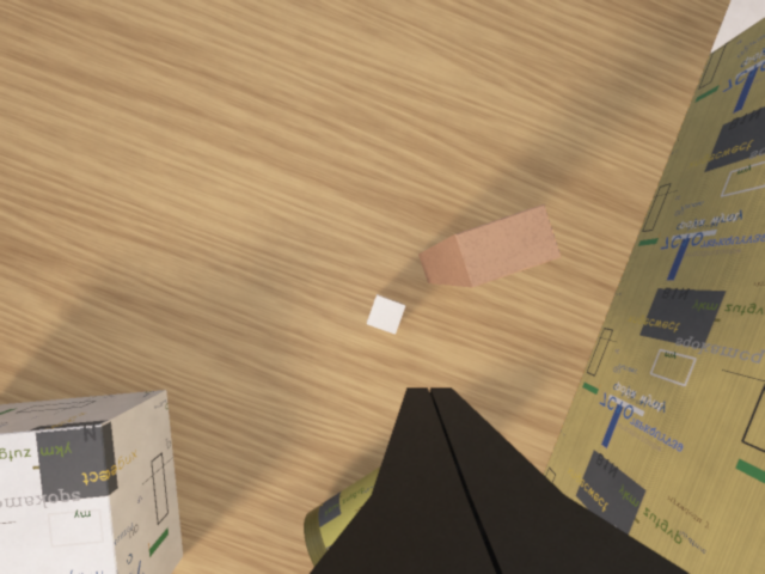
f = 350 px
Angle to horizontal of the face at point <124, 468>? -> roughly 90 deg
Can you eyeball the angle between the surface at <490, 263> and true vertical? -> roughly 90 deg
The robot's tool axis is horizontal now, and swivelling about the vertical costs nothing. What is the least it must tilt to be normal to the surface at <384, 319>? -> roughly 90 deg
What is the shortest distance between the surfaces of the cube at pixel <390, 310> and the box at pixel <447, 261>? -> roughly 1.2 inches
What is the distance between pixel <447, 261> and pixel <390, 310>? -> roughly 4.0 inches
